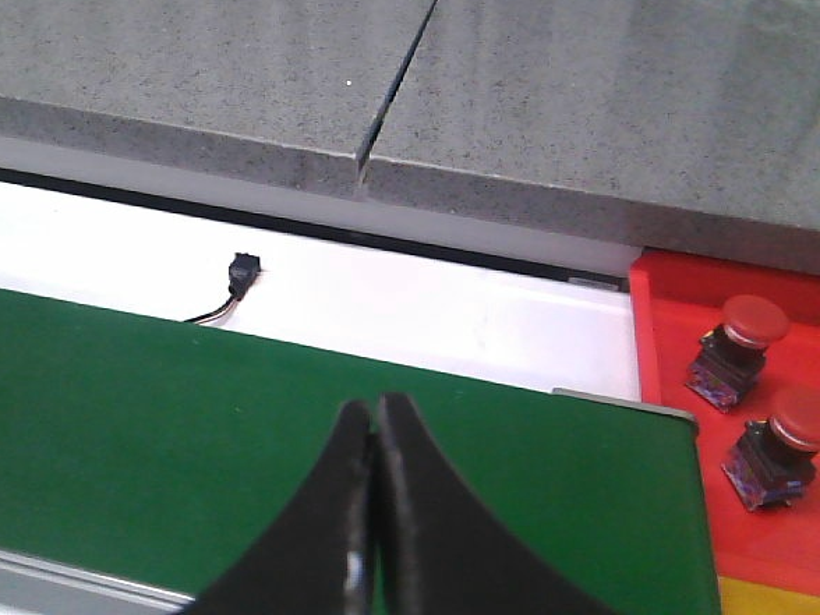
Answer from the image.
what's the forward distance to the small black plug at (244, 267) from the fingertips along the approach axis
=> About 40.2 cm.
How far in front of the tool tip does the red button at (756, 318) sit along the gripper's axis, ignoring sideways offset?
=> 28.8 cm more.
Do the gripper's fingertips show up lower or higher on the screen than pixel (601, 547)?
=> The gripper's fingertips are higher in the picture.
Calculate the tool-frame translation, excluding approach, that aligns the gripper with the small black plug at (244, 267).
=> Go 10.3 cm to the left and 11.9 cm down.
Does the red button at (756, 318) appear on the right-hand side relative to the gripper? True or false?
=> True
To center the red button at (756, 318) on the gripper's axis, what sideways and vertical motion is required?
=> The sideways and vertical offset from the gripper's axis to the red button at (756, 318) is 23.1 cm to the right and 10.8 cm down.
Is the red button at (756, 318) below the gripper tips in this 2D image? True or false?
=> False.
